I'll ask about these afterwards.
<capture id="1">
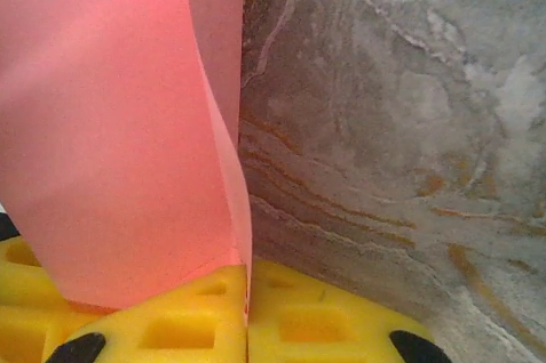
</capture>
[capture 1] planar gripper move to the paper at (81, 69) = left 0.035 m and up 0.040 m
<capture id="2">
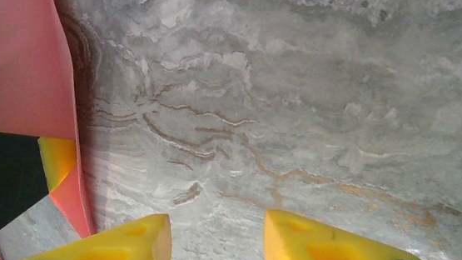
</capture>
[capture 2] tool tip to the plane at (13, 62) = 0.217 m
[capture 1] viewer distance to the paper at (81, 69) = 0.095 m
